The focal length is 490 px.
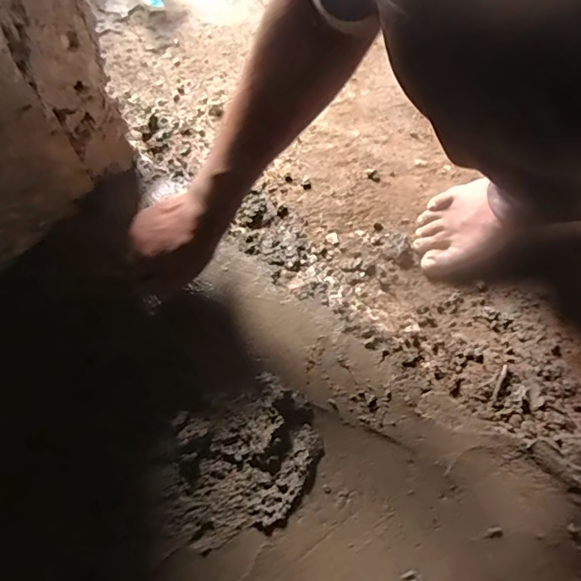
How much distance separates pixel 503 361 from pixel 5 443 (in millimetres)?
533

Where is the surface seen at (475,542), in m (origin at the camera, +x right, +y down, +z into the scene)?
(0.176, 0.240, 0.463)

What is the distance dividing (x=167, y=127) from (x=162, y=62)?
4.82 inches

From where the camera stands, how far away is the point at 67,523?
475 millimetres

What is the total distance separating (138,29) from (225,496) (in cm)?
67.0

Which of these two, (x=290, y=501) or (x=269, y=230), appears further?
(x=269, y=230)

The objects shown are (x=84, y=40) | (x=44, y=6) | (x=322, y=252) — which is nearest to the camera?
(x=44, y=6)

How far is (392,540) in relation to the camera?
464 millimetres

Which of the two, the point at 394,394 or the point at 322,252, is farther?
the point at 322,252

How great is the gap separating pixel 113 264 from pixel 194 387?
0.511ft

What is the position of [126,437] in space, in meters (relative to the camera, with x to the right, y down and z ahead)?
(-0.170, 0.153, 0.504)

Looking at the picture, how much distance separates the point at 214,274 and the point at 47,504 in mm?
291

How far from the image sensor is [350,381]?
52.2 centimetres

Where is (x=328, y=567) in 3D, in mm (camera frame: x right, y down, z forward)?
(36, 259, 455)

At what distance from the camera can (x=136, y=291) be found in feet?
1.674

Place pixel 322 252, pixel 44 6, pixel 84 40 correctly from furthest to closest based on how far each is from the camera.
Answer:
pixel 322 252 → pixel 84 40 → pixel 44 6

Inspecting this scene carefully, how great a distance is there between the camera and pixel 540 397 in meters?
0.513

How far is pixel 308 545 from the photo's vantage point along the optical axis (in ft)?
1.517

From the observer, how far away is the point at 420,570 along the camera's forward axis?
0.452 metres

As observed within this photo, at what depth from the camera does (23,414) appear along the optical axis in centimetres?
51.1

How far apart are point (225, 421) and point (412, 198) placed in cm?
35.4

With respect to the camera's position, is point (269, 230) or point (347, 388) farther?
point (269, 230)

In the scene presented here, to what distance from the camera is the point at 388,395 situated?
0.515 metres
